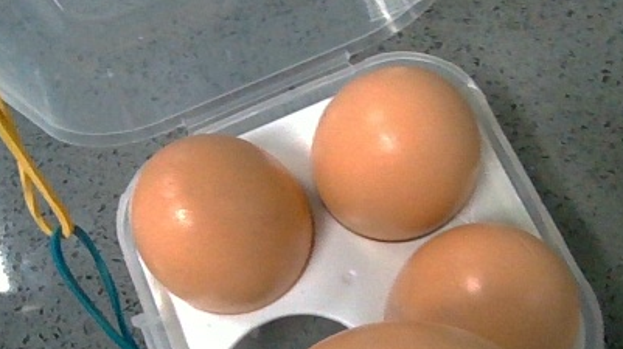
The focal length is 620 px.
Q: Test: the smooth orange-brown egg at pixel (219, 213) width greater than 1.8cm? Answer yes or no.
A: Yes.
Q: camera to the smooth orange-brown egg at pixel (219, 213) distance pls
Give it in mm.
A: 133mm.
